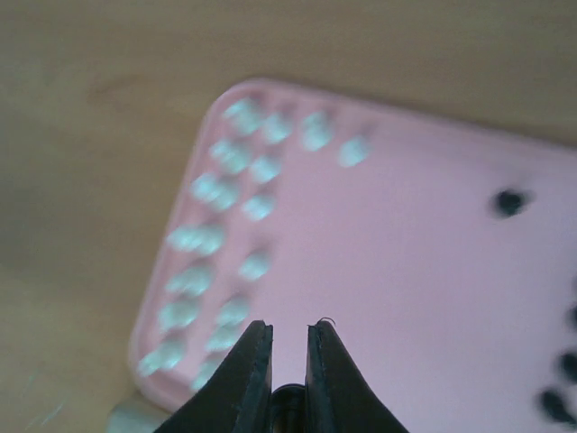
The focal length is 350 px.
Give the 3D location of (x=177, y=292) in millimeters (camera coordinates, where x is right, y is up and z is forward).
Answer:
(-76, -52, 241)

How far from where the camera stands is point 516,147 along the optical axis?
0.214 m

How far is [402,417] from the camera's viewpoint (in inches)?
8.21

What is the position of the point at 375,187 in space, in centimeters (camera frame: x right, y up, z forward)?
(5.6, 1.9, 22.7)

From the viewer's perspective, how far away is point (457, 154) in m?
0.220

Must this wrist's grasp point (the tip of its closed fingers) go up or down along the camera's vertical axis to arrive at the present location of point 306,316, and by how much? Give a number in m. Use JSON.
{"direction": "down", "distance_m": 0.030}

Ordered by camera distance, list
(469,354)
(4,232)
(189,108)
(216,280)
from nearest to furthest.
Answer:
(469,354) → (216,280) → (189,108) → (4,232)

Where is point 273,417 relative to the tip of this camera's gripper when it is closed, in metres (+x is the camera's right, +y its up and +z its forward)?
(-0.005, -0.015, -0.010)

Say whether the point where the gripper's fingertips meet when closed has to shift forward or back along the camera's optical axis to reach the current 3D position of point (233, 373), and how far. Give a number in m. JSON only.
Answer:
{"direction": "back", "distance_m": 0.031}

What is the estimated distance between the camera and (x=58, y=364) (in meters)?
0.258

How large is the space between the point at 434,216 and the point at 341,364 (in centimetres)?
17.3

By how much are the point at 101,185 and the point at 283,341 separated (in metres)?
0.179

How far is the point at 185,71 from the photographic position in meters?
0.264

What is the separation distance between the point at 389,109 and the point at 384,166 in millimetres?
39

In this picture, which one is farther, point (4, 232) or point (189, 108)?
point (4, 232)

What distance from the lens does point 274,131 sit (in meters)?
0.240

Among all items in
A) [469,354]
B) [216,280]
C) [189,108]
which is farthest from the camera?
[189,108]

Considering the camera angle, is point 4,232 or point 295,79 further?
point 4,232

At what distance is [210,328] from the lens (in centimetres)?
23.5

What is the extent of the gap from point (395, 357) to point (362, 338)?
0.072ft

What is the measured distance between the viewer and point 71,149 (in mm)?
278

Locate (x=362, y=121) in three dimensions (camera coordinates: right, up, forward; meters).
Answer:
(0.049, 0.063, 0.233)

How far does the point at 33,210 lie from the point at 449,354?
1.044 ft

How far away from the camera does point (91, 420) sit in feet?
0.814

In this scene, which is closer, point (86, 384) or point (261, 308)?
point (261, 308)

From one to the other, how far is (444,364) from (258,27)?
258mm

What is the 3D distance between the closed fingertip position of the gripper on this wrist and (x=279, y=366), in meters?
0.144
